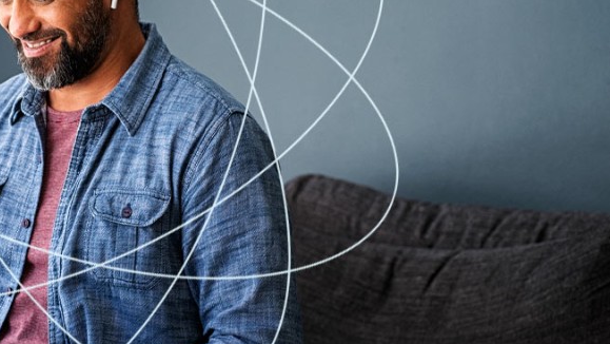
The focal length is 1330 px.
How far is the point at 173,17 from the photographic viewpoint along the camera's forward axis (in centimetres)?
321

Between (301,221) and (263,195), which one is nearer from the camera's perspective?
(263,195)

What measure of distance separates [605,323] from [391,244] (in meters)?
0.48

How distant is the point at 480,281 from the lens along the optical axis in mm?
2400

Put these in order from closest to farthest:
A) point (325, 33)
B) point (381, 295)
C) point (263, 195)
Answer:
point (263, 195), point (381, 295), point (325, 33)

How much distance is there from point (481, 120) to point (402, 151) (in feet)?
0.61

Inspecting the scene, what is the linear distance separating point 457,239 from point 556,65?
0.45 metres

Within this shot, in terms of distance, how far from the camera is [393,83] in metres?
2.94

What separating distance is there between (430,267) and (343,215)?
253mm

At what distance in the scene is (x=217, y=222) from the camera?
5.71ft

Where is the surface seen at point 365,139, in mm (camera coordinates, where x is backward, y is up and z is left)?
(-2992, 71, -132)

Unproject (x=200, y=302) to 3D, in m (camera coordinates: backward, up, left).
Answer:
(-1.75, -0.17, 0.14)

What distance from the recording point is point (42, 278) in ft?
6.04

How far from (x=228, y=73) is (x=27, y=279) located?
136 centimetres

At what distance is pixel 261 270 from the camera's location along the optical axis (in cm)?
171

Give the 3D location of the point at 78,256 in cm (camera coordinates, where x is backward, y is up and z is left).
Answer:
(-181, -12, 31)

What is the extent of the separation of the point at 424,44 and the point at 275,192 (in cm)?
121

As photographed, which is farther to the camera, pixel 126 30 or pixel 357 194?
pixel 357 194

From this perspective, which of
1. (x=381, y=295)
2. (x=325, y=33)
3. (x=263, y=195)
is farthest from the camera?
(x=325, y=33)

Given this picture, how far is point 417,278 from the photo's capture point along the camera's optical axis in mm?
2467

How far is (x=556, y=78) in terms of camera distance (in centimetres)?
279

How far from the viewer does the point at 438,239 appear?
2618mm

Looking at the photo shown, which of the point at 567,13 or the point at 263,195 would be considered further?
the point at 567,13
